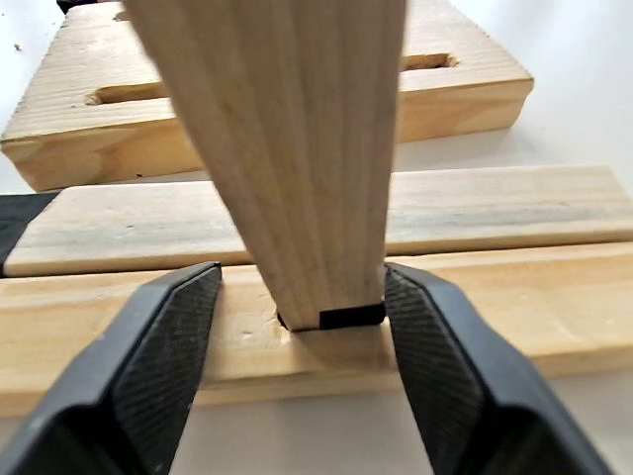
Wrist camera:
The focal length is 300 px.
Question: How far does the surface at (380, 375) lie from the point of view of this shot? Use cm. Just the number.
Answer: 8.3

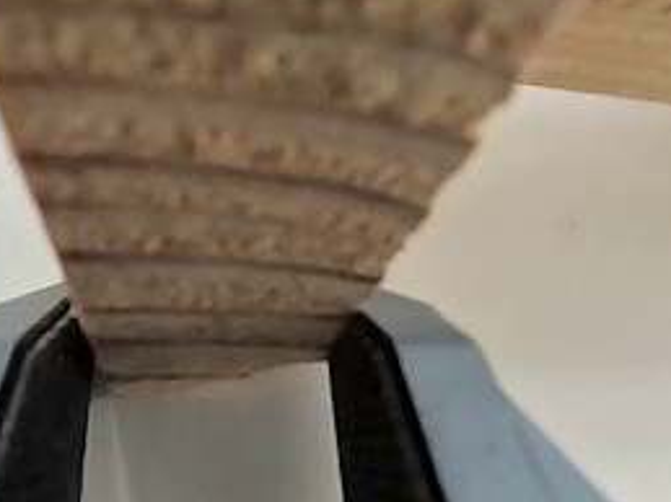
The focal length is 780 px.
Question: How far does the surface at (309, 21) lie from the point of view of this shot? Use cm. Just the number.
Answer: 5.0

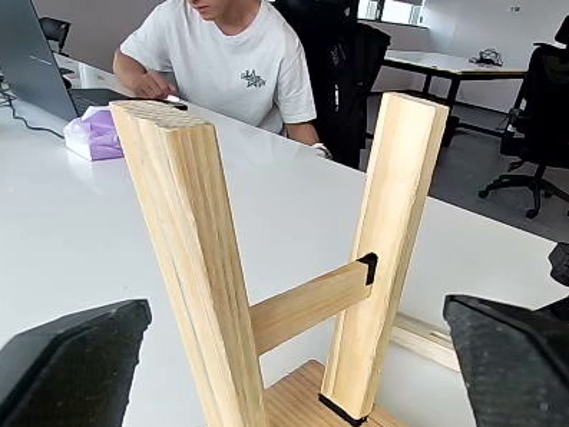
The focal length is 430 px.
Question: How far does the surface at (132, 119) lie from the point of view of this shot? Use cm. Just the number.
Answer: 15.1

